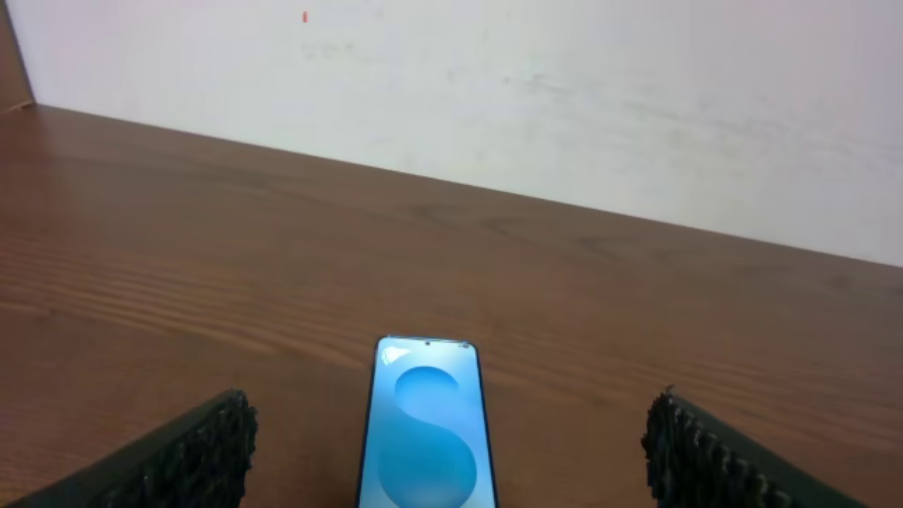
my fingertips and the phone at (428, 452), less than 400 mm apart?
yes
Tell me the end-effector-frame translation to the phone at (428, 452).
left 15 mm, down 149 mm, forward 118 mm
